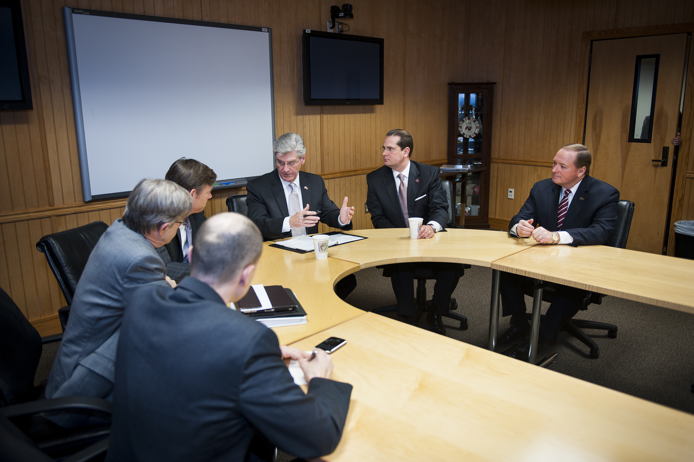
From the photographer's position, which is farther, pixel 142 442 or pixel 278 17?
pixel 278 17

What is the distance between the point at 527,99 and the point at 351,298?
11.8 feet

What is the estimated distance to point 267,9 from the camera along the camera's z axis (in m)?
4.41

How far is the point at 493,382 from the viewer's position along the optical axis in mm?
1521

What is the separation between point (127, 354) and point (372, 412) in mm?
659

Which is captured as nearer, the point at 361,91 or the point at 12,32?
the point at 12,32

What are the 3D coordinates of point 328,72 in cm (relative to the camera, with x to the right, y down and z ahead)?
(-18, -155, 489)

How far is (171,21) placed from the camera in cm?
379

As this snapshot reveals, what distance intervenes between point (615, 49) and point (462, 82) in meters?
1.82

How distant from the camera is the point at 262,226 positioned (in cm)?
321

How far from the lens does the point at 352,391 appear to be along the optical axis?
149cm

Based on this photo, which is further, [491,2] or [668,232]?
[491,2]

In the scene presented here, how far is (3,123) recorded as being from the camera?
3129 mm

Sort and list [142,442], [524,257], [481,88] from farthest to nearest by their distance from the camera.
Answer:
1. [481,88]
2. [524,257]
3. [142,442]

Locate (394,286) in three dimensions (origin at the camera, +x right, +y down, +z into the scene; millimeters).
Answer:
(332, 385, 3482)

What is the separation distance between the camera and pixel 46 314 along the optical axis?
352cm

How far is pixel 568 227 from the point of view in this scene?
3.18m

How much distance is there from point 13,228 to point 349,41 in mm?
3396

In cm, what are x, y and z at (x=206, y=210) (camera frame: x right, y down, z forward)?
(-118, -17, 422)

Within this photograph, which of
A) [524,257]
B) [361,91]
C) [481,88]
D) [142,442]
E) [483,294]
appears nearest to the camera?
[142,442]

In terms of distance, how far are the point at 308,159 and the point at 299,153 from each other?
1658 mm

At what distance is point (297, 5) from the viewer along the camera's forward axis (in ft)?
15.2

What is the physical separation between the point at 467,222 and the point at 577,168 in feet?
11.2
